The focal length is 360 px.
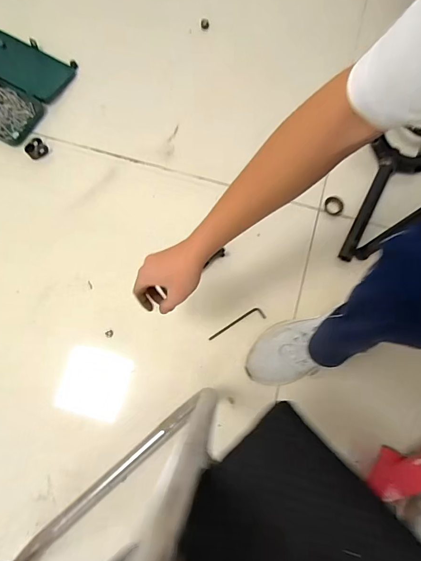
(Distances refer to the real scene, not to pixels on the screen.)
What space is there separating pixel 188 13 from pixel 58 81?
0.35 m

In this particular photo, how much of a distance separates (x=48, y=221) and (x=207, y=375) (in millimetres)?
464

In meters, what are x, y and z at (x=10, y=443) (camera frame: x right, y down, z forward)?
(-0.384, 0.314, 0.684)

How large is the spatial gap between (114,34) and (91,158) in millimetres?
319

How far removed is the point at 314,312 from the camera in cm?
76.9

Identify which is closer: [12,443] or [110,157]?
[12,443]

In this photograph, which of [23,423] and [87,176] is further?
[87,176]

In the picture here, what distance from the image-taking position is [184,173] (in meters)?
0.82

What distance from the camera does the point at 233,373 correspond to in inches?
28.09

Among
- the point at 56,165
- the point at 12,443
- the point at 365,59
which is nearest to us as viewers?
the point at 365,59

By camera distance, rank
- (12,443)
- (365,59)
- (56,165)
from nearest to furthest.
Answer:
1. (365,59)
2. (12,443)
3. (56,165)

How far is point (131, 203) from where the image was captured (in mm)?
808

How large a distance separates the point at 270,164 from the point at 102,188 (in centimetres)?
53.8

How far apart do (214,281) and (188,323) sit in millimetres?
112

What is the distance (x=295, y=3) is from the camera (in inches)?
39.91

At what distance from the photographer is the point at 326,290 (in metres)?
0.78

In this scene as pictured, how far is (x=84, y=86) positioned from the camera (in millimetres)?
861

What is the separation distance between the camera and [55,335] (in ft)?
2.44

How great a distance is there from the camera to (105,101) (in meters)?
0.85

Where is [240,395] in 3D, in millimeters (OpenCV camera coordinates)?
(58, 226, 704)

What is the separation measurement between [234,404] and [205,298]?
221 millimetres

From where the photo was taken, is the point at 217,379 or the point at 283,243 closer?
the point at 217,379

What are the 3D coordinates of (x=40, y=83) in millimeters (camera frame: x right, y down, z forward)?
(-383, -440, 833)
